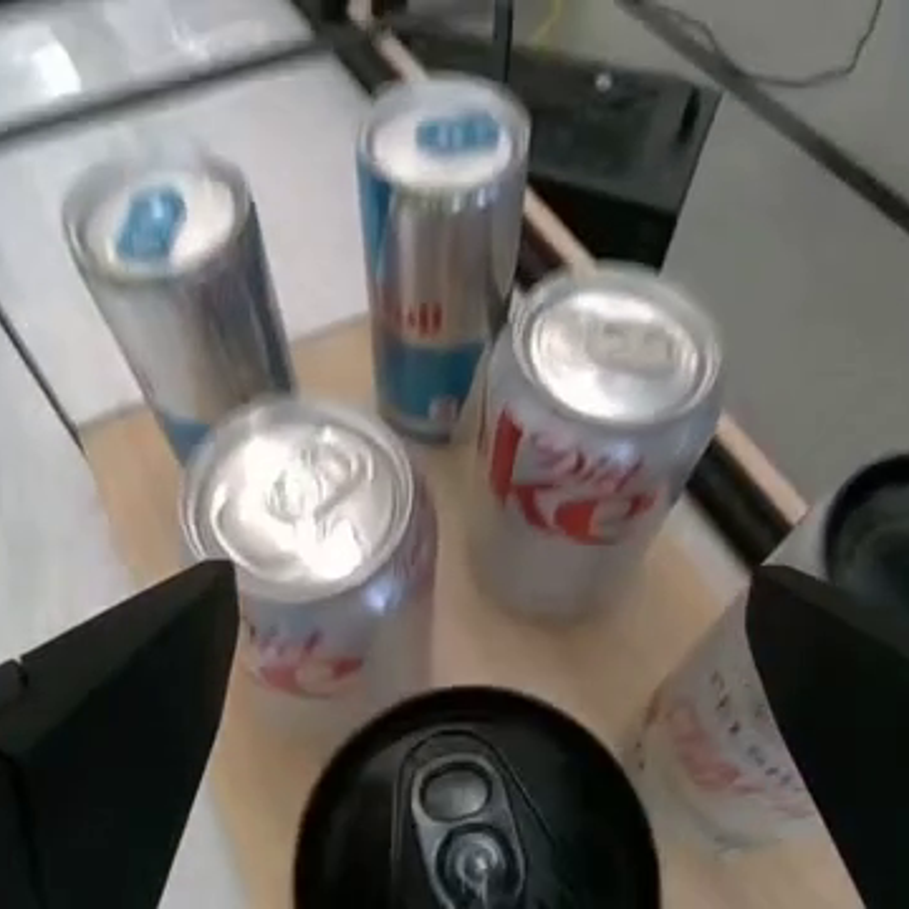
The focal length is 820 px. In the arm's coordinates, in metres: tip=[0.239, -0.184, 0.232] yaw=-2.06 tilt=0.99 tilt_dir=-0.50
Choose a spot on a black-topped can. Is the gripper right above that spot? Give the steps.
Black-topped can: pixel (475, 796)
Going straight down, the gripper lands at: (485, 674)
Gap right in the image: about -0.002 m
Gap up in the image: about -0.019 m
Image right, in the arm's axes = (cos(yaw), sin(yaw)) = (cos(-2.06), sin(-2.06)) = (-0.470, -0.883)
Image up, in the arm's axes = (-sin(yaw), cos(yaw)) = (0.883, -0.470)
Move = gap right * image right + gap up * image up = -0.002 * (-0.470, -0.883) + (-0.019) * (0.883, -0.470) = (-0.016, 0.011) m
Goal = tip + move = (0.239, -0.184) + (-0.016, 0.011) = (0.223, -0.173) m
Length of the move = sqrt((-0.016)^2 + 0.011^2) = 0.019 m
Lined up (within 0.02 m)? 0.019 < 0.02, so yes
